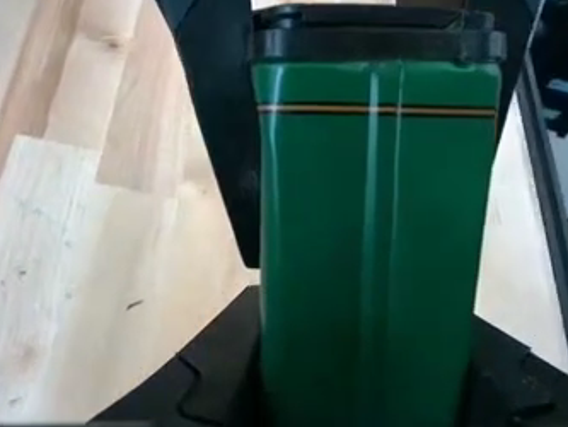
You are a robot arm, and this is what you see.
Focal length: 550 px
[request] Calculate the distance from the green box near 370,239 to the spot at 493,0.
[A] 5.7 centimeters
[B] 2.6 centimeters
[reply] [A]
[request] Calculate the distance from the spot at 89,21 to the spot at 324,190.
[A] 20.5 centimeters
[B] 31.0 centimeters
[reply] [B]
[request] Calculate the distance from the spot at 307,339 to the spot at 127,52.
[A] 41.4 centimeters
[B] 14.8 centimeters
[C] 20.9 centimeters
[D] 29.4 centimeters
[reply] [D]
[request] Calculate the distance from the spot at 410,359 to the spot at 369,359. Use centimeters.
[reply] 0.5 centimeters
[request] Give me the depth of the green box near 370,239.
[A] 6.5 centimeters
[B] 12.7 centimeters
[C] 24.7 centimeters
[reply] [A]
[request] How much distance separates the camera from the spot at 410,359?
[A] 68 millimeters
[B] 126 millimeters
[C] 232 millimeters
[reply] [A]
